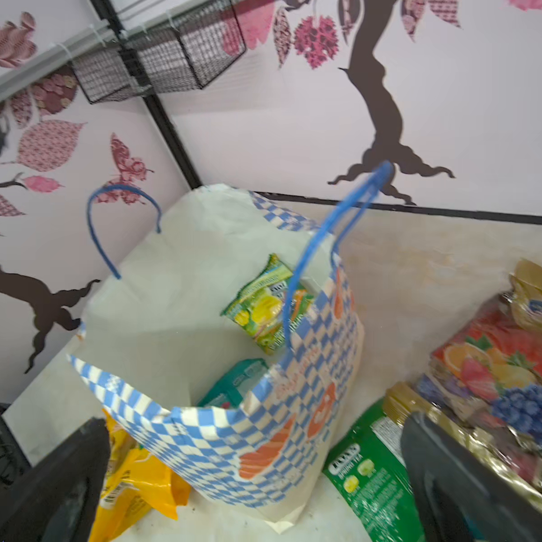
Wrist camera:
L/R of the teal packet located at (237, 380) w.r.t. gripper: left
the green-yellow packet located at (268, 305) approach-axis distance ahead of gripper (cm): 33.1
approach-axis distance from the gripper tips to the teal packet located at (237, 380) (cm): 28.8
